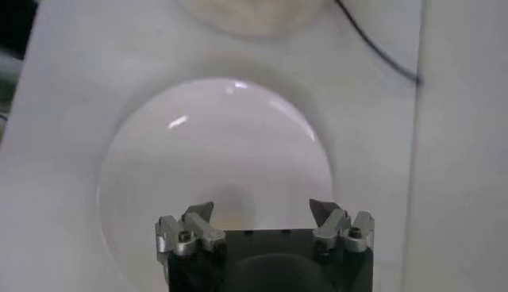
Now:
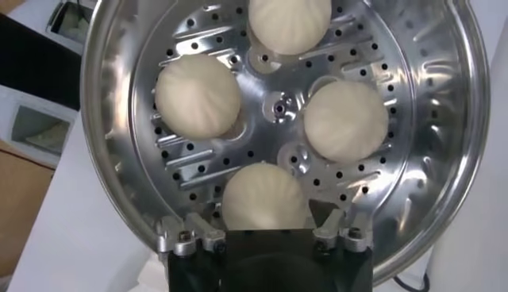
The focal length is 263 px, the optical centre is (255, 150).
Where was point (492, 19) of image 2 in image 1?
out of view
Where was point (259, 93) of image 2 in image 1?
out of view
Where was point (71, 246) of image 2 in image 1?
[67, 88]
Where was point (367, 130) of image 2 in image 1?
out of view
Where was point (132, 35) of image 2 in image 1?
out of view
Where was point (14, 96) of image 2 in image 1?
out of view
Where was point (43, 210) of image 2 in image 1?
[29, 53]
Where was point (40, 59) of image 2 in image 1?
out of view
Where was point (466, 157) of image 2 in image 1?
out of view
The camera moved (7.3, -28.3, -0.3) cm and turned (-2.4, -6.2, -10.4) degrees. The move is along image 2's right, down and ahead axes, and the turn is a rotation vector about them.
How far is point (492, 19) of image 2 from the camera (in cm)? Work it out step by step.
In image 1: out of view, so can't triangulate
Depth: about 44.3 cm
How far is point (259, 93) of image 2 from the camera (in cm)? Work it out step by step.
In image 1: out of view, so can't triangulate
Depth: about 25.0 cm
